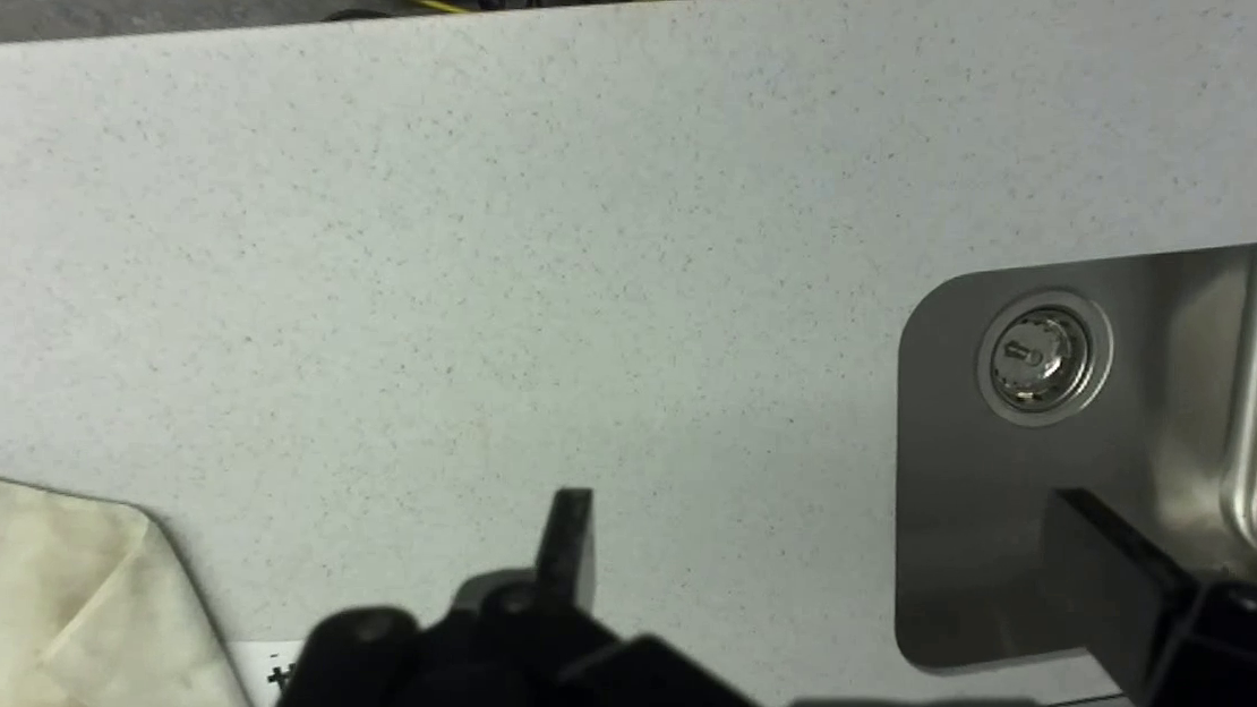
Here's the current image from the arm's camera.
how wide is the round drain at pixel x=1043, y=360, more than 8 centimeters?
yes

